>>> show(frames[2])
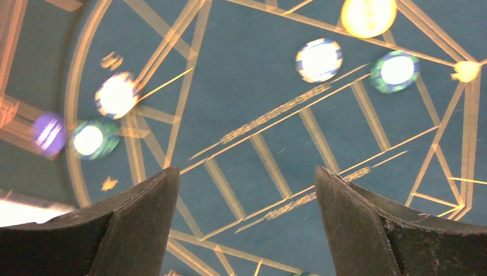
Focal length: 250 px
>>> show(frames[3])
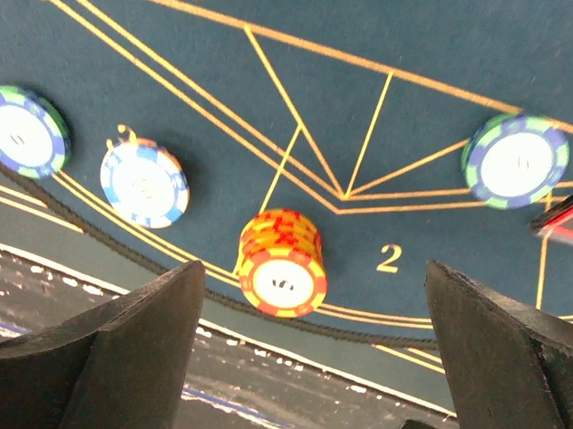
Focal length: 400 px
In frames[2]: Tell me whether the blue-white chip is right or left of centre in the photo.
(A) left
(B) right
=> B
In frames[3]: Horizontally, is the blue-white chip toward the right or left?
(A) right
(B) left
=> B
